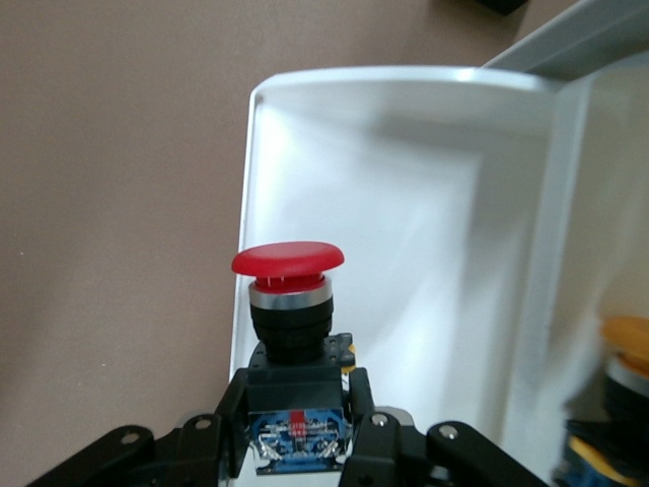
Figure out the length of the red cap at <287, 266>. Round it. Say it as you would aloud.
four centimetres
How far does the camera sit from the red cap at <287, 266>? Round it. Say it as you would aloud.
thirteen centimetres
